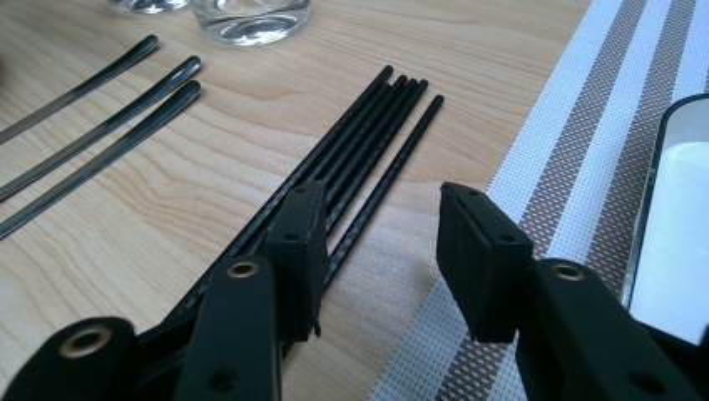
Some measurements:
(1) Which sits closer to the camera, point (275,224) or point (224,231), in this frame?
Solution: Point (275,224).
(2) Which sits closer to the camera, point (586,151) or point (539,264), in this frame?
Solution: Point (539,264).
